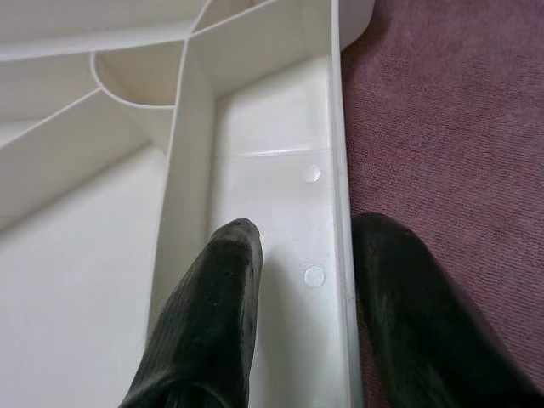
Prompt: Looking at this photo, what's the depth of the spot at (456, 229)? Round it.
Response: 0.11 m

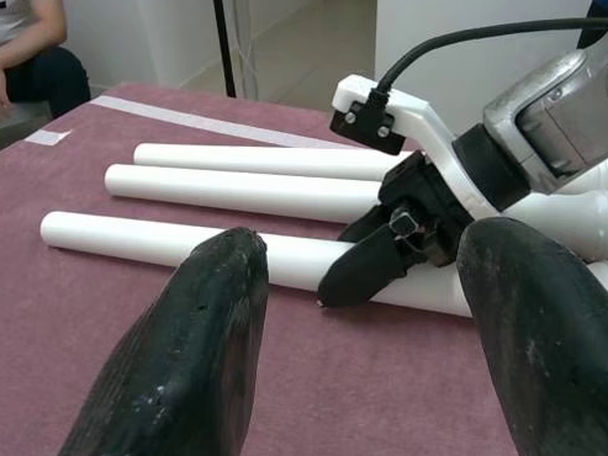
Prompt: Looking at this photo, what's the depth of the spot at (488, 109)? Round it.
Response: 0.27 m

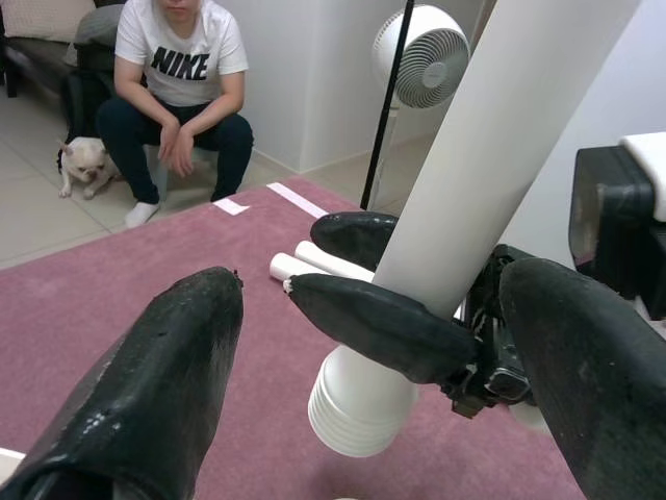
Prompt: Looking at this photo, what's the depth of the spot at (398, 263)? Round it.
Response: 0.16 m

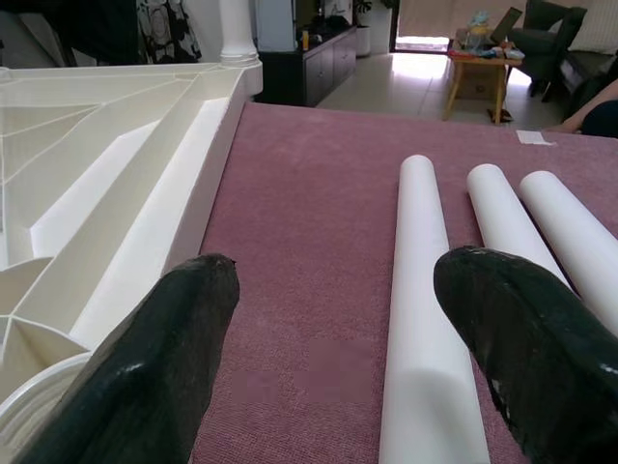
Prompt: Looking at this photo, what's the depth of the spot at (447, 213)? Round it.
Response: 0.30 m

